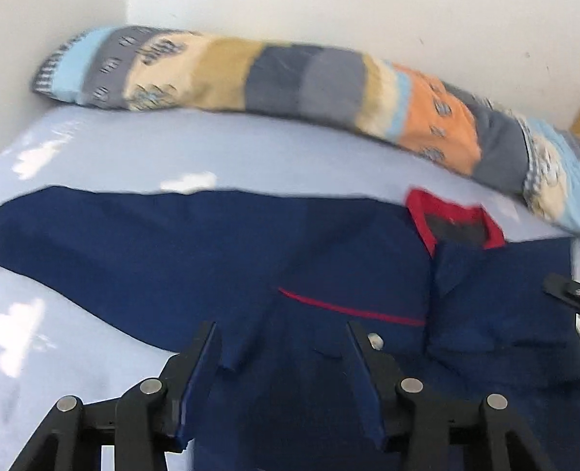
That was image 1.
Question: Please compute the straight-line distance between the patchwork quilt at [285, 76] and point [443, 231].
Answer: Best guess: 14.8 inches.

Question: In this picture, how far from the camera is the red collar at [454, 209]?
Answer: Its depth is about 16.0 inches.

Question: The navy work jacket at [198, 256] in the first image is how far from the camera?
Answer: Roughly 11.9 inches from the viewpoint.

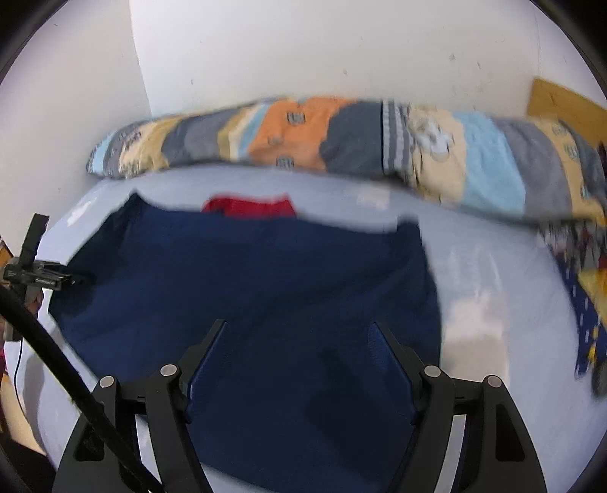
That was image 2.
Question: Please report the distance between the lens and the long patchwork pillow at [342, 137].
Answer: The camera is 15.1 inches from the long patchwork pillow at [342, 137].

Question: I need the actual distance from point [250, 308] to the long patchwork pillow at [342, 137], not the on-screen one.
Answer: approx 13.6 inches

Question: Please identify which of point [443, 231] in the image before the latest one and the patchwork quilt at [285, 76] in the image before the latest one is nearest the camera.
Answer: Point [443, 231] in the image before the latest one is closest.

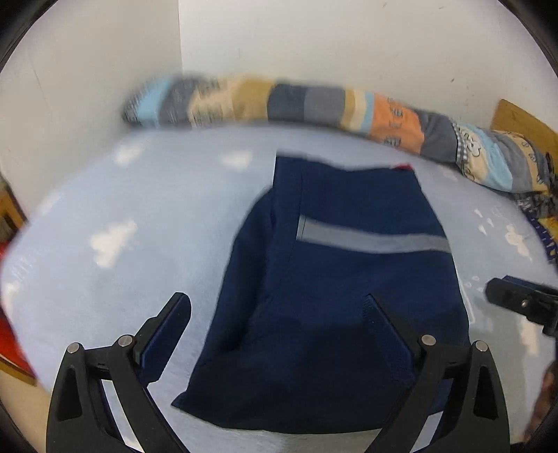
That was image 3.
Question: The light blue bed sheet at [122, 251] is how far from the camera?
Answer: Estimated at 10.1 inches.

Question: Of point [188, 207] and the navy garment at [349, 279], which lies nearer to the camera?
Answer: The navy garment at [349, 279].

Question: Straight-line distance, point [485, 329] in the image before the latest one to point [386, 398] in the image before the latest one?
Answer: I'd say 5.8 inches.

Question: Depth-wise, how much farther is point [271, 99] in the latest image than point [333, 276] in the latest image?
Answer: Around 14.9 inches, I think.

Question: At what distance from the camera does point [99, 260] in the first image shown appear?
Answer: That's 10.8 inches.

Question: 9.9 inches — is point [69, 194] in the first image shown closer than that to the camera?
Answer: no

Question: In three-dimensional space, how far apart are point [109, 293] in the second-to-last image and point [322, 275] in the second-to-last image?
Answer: 11.4 inches or so.

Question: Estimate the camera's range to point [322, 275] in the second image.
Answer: Approximately 9.7 inches.

